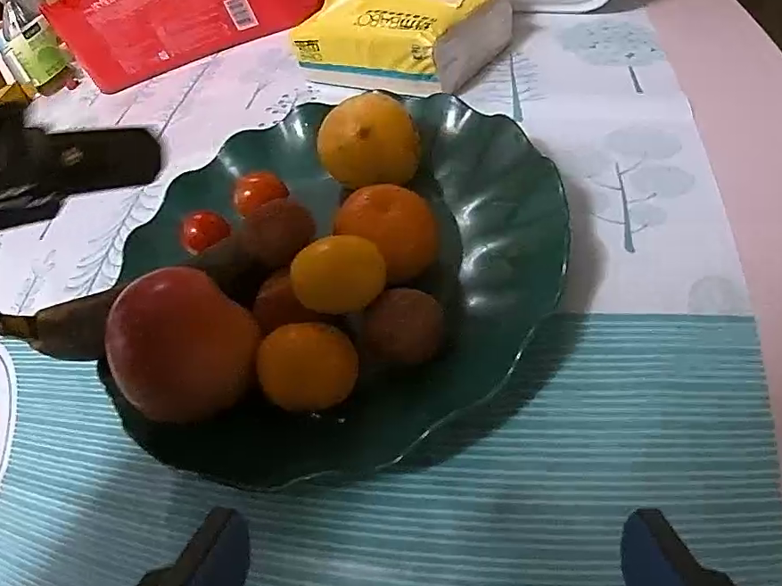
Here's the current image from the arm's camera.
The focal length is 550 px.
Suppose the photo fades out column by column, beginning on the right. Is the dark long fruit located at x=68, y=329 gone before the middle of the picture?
no

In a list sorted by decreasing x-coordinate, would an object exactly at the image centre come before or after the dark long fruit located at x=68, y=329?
before

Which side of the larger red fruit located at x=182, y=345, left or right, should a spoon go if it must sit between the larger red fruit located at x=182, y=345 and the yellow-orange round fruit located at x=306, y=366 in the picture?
right

